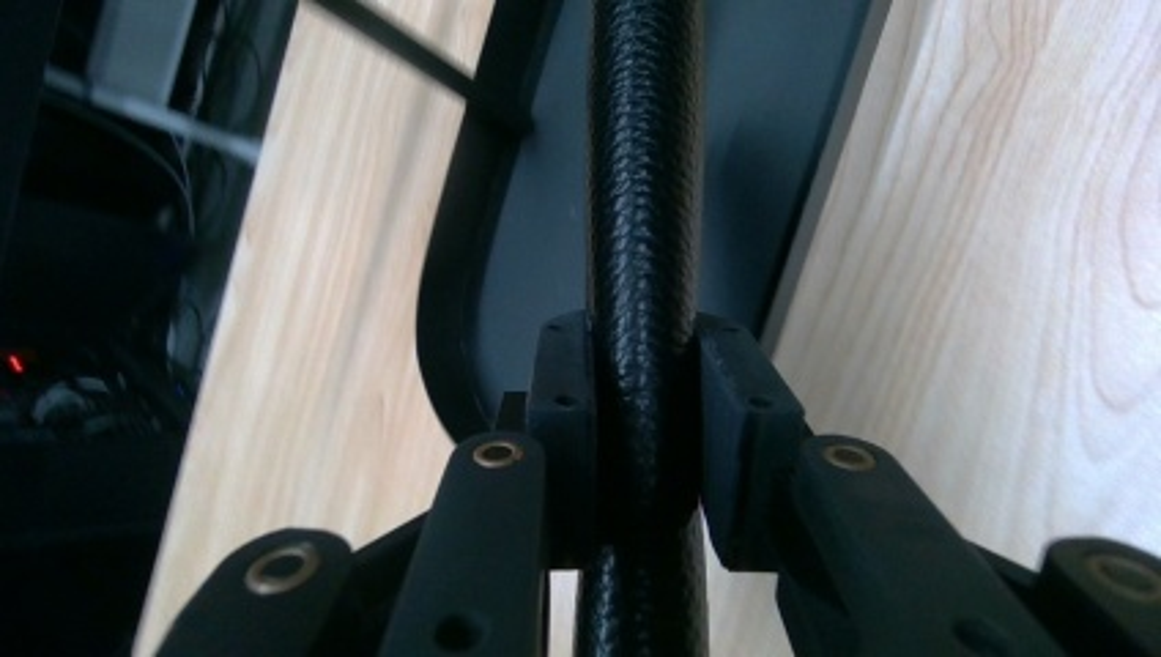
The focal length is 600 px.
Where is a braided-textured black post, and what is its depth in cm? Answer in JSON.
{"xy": [644, 206], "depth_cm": 9.7}
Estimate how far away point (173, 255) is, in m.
1.43
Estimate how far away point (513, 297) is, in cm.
27.6
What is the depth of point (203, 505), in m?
0.40
